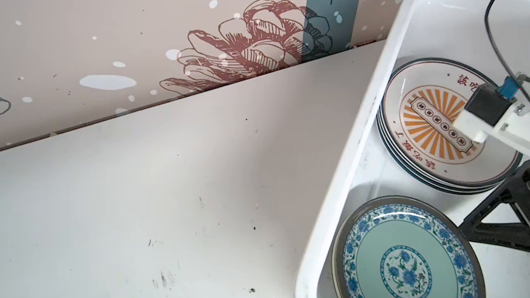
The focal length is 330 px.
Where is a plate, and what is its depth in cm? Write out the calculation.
Location: (404, 260)
Edge pixels: (338, 295), (474, 252)
Size in the image = √((474 - 338)² + (295 - 252)²) = 143 px
True size ≈ 15.5 cm
Depth = focal length · true size / size in the image = 330 · 15.5 / 143 = 35.8 cm
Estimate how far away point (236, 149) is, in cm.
44.1
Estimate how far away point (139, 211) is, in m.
0.399
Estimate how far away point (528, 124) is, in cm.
30.1
